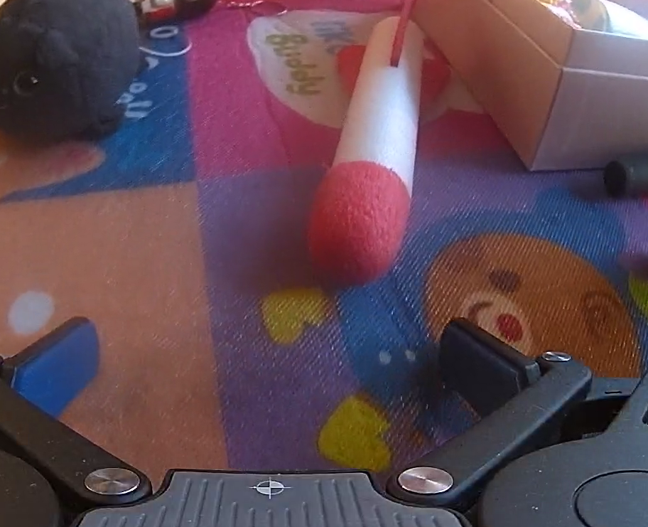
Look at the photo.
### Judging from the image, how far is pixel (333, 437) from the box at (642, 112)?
19.4 cm

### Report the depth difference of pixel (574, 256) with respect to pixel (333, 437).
5.3 cm

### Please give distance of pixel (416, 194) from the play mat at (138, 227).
10.9 cm

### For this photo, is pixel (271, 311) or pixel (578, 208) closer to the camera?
pixel (271, 311)

